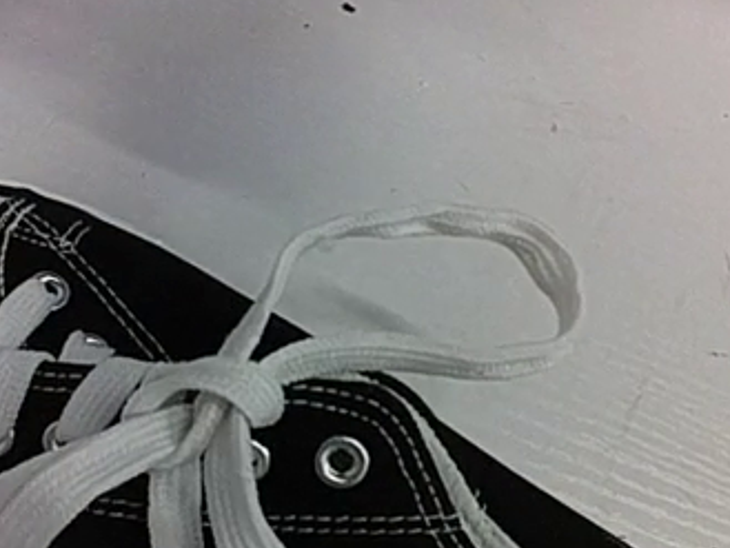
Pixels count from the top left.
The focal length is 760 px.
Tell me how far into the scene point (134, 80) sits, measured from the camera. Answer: 22.7 centimeters
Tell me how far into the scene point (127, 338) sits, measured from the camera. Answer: 15.5 centimeters
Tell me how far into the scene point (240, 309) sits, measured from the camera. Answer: 16.7 centimeters
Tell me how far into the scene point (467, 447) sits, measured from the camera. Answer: 15.4 centimeters
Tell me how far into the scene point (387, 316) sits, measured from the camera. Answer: 20.1 centimeters
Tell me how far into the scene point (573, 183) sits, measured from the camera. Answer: 23.5 centimeters
